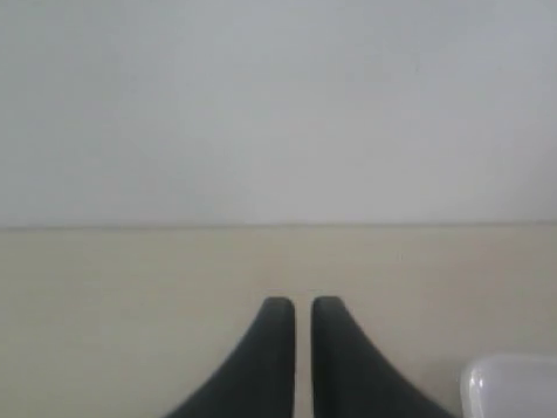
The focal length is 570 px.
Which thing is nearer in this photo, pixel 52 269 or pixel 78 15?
pixel 78 15

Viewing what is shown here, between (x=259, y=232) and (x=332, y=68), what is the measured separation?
190 millimetres

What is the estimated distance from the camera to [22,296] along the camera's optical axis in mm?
507

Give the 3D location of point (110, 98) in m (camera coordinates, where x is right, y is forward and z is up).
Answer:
(-0.130, 0.455, 0.085)

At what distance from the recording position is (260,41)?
415 mm

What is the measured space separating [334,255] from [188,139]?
0.169m

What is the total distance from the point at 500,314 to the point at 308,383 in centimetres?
17.5

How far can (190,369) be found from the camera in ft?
1.479

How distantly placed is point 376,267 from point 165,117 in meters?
0.226

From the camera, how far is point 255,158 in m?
0.493

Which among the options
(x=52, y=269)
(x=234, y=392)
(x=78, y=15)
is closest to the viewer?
(x=234, y=392)

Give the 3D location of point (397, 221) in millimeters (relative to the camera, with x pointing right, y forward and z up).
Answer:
(114, 549, -12)

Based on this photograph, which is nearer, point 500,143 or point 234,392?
point 234,392

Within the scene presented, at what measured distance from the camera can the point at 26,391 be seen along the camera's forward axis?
0.442 metres

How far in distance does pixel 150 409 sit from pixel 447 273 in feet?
0.902

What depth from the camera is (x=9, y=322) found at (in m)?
0.488

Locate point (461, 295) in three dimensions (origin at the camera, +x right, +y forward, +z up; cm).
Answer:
(15.9, 49.6, -7.5)

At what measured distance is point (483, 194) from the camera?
20.38 inches

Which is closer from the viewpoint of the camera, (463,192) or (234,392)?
(234,392)

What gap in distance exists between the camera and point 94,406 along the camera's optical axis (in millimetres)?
432

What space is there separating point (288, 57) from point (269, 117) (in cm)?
5.6

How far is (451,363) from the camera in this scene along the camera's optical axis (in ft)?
1.467

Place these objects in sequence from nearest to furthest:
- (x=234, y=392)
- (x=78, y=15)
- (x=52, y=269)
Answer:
(x=234, y=392), (x=78, y=15), (x=52, y=269)
